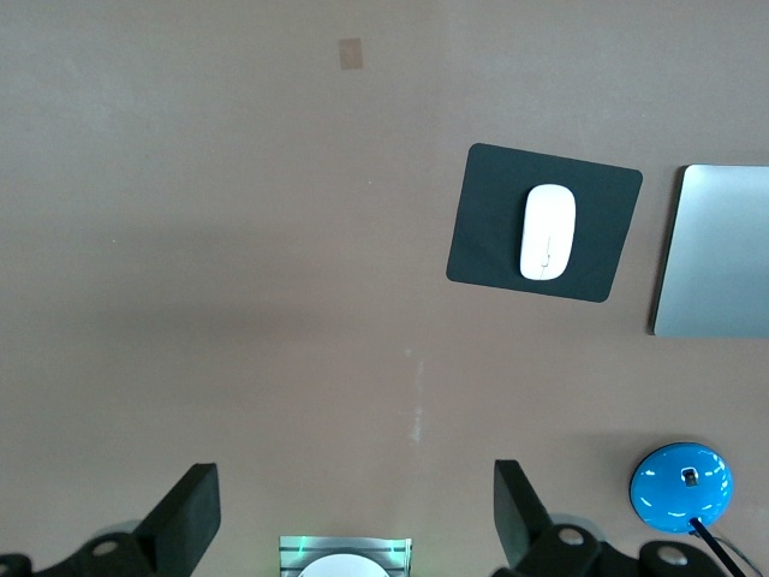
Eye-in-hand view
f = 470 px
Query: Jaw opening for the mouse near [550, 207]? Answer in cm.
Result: 5.8 cm
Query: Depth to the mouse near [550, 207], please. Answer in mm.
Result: 526 mm
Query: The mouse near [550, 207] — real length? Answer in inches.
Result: 4.4 in
